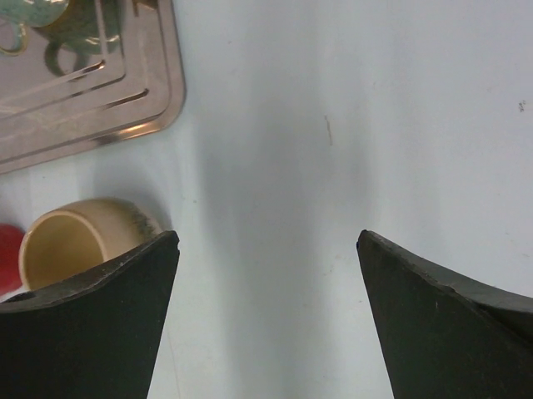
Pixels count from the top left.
Which is closest to the pincers, the red mug at 12,236 or the streaked beige mug at 63,244?
The streaked beige mug
